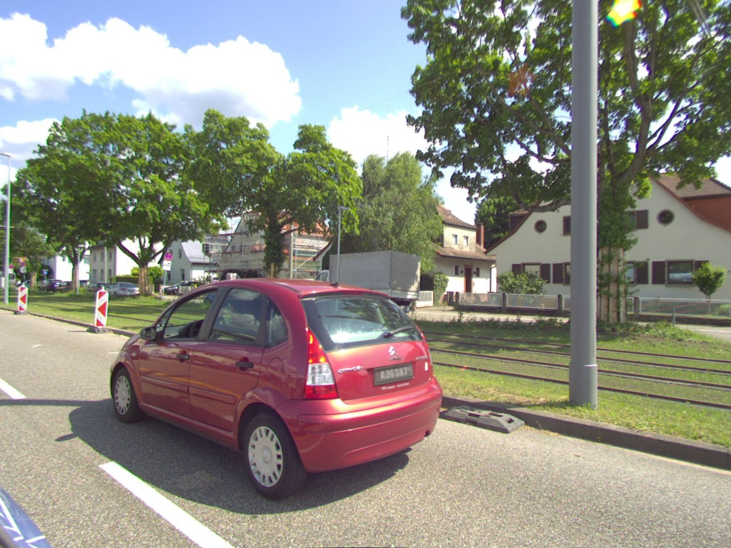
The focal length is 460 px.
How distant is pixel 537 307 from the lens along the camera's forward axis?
74.7 ft

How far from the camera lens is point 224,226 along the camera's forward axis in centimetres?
3649

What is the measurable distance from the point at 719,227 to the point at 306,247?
3391 cm

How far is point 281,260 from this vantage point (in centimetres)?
2459

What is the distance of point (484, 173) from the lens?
18998 mm

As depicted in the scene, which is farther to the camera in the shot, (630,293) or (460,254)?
(460,254)

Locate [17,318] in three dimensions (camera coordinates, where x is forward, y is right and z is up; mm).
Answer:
(17754, -13682, -1701)

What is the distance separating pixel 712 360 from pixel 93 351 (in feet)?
41.2

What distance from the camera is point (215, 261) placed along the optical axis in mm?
52404

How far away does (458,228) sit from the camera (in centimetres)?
3677

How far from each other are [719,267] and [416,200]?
16.0 meters

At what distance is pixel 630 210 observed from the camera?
13.7m

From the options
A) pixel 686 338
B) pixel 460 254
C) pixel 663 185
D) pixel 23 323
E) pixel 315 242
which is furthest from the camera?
pixel 315 242

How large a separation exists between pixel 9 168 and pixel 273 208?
17.2 meters

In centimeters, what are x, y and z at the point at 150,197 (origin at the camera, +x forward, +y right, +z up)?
(3312, -1575, 540)

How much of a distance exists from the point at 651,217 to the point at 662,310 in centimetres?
509

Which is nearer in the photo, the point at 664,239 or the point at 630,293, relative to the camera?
the point at 630,293

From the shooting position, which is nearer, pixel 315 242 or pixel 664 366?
pixel 664 366

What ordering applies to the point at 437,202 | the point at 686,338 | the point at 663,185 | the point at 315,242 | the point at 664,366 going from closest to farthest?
the point at 664,366 < the point at 686,338 < the point at 663,185 < the point at 437,202 < the point at 315,242

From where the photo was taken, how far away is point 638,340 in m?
11.5

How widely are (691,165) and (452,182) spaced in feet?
27.6

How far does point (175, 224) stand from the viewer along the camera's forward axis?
36.8 m

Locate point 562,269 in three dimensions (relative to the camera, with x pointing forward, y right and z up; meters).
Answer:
(27.72, 11.89, 0.30)
